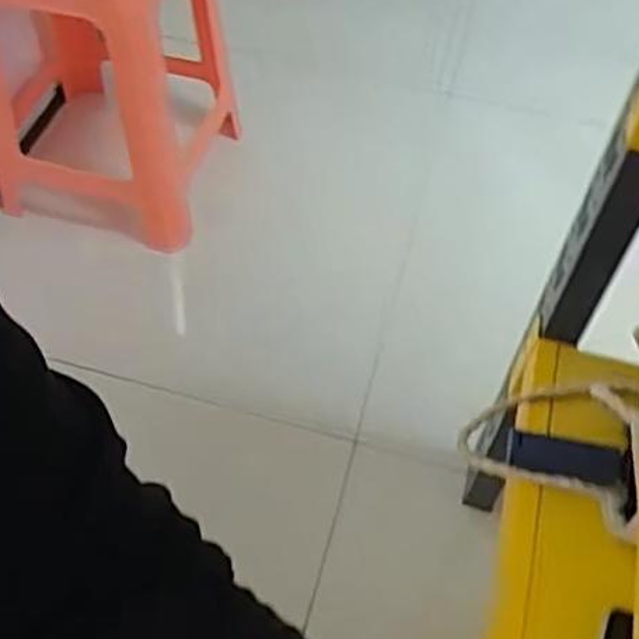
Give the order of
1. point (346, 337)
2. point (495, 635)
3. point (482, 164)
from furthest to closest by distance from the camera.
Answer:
point (482, 164) > point (346, 337) > point (495, 635)

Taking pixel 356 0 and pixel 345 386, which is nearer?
pixel 345 386

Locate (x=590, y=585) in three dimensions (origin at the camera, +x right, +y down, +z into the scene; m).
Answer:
(0.210, 0.205, 0.669)

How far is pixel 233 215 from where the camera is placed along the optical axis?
1.363 metres

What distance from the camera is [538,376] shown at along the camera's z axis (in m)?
0.826

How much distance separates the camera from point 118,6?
3.353 feet

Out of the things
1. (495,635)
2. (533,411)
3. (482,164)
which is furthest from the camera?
(482,164)

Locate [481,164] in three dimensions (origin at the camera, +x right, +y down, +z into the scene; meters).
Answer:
(0.308, -0.295, 1.594)

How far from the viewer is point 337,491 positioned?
1.210 meters

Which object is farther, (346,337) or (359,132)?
(359,132)

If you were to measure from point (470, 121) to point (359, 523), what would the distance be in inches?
31.55

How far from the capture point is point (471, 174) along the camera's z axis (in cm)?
160.5

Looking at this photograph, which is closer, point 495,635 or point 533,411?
point 495,635

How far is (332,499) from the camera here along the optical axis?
121.1 cm

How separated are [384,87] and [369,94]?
3.5 cm

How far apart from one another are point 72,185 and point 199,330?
1.018 ft

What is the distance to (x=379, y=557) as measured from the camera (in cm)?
119.6

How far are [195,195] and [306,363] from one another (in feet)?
1.079

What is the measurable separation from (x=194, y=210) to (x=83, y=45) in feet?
1.124

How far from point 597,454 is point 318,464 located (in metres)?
0.553

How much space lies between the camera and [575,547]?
0.693m

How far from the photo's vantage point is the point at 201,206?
4.439ft

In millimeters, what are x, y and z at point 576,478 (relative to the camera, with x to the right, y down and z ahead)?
(216, 133, 721)
